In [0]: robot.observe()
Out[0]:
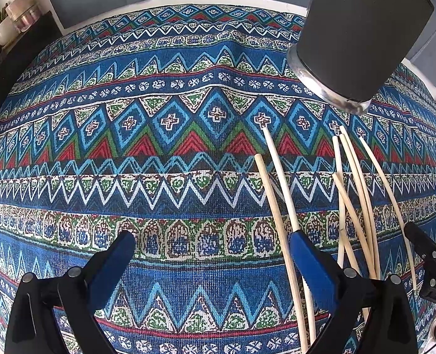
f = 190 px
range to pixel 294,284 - 11 centimetres
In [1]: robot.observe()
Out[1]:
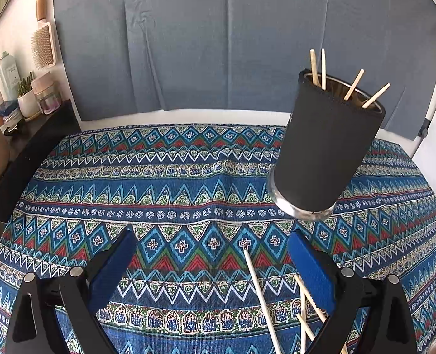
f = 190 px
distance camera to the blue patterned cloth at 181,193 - 26 centimetres
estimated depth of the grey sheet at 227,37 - 30 centimetres
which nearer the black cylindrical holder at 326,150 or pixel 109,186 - the black cylindrical holder at 326,150
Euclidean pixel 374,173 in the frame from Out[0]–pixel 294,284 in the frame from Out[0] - 13 centimetres
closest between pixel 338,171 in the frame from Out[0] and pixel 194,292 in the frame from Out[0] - pixel 194,292 in the frame from Out[0]
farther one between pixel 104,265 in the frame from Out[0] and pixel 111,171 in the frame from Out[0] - pixel 111,171 in the frame from Out[0]
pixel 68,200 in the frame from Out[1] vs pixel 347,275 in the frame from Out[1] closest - pixel 347,275 in the frame from Out[1]
